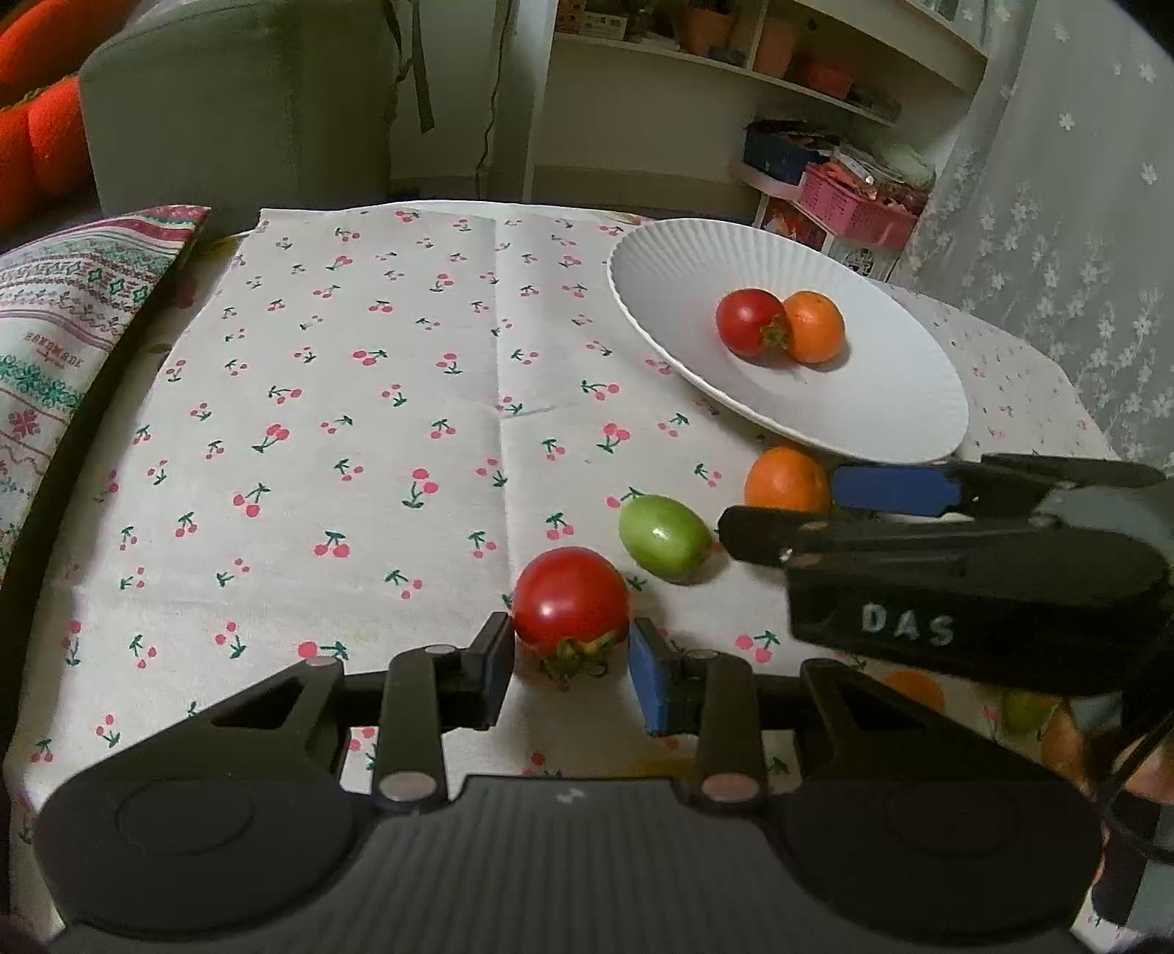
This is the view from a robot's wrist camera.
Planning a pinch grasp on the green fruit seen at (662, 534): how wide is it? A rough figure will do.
Approx. 3 centimetres.
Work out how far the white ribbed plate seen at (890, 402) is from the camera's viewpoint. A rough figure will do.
Approx. 26 centimetres.
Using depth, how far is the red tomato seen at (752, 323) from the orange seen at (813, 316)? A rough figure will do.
Approx. 4 centimetres.
